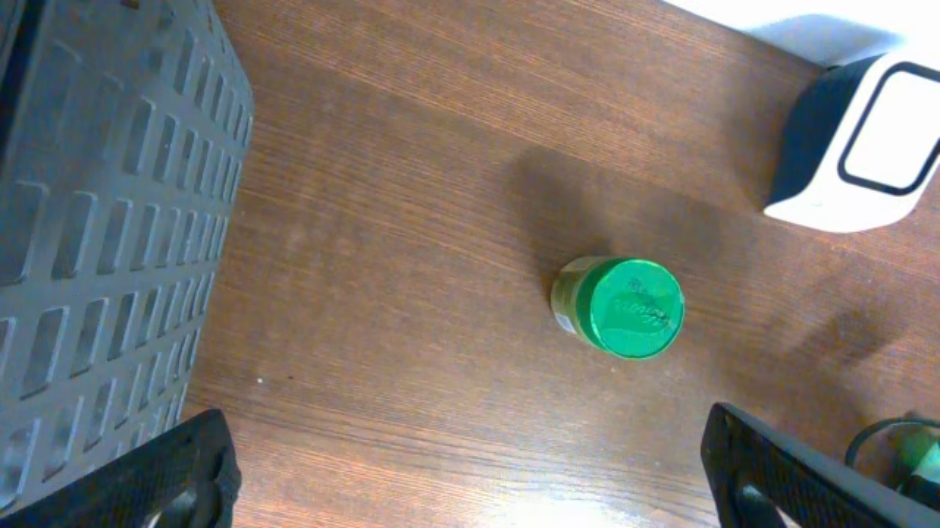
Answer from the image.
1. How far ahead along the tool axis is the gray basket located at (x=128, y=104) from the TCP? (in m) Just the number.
0.097
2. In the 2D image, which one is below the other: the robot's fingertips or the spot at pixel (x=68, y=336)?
the robot's fingertips
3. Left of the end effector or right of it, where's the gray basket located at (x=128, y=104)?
left
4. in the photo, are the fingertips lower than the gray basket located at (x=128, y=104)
yes
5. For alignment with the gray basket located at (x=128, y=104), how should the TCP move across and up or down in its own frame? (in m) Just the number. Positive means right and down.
(-0.116, -0.051)
